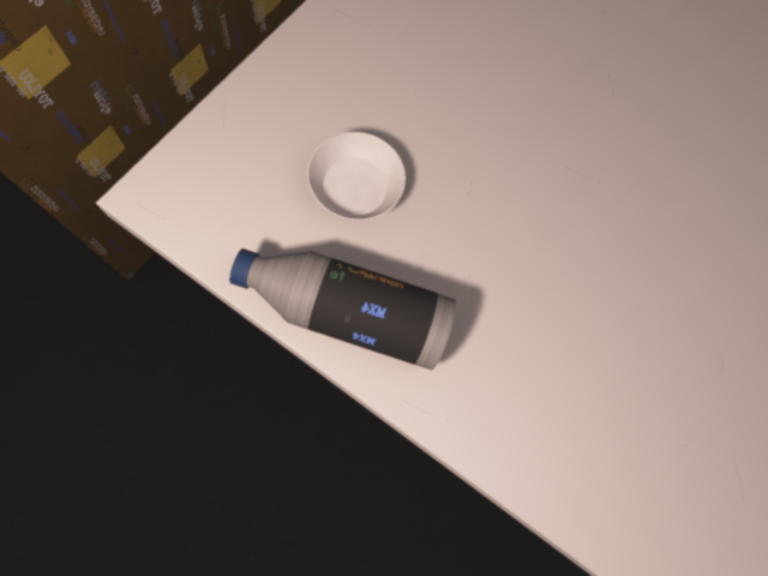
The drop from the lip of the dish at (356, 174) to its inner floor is 2.1 centimetres.
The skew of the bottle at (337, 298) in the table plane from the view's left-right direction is 17°.
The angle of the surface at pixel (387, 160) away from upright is 32°.
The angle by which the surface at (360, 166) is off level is 1°.
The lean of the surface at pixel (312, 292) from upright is 74°.
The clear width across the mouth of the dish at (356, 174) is 8.4 centimetres.
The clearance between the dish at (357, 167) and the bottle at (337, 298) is 4.1 centimetres.
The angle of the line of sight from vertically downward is 18°.
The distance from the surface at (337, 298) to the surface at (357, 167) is 15.4 centimetres.
